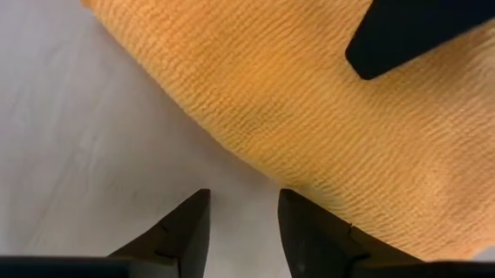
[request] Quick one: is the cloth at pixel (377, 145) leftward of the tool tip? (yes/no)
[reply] no
